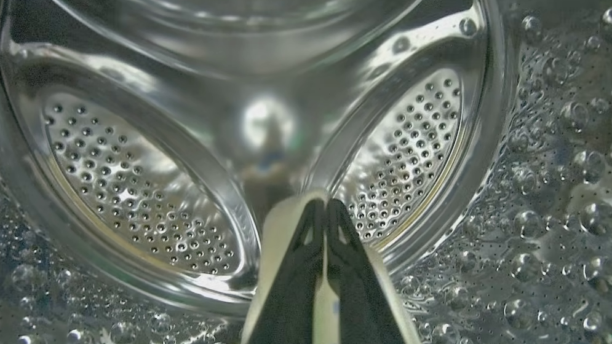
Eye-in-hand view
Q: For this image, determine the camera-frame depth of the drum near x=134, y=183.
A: Roughly 34.3 cm from the viewpoint.
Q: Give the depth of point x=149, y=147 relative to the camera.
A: The camera is 32.5 cm from point x=149, y=147.
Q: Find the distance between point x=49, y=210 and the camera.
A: 31.6 cm.
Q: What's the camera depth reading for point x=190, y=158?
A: That's 32.9 cm.
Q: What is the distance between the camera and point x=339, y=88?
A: Maybe 31.1 cm.
